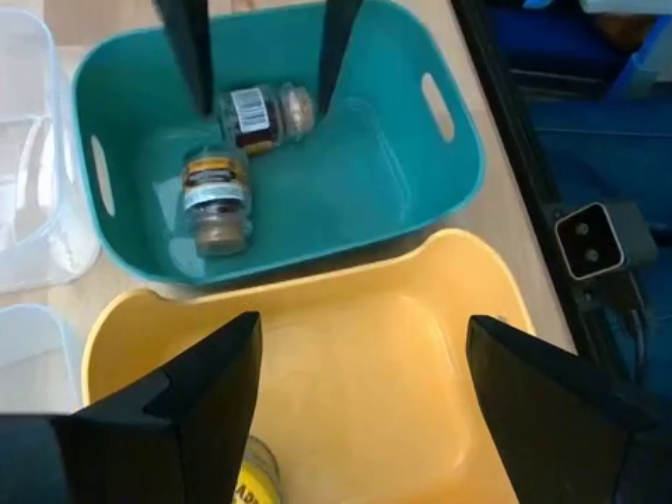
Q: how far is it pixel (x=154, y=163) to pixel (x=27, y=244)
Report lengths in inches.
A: 3.7in
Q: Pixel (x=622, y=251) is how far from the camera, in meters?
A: 0.284m
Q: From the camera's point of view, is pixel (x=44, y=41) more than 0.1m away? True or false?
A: true
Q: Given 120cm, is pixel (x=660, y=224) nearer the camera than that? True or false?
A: true
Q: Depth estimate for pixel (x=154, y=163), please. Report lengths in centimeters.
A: 30.7cm
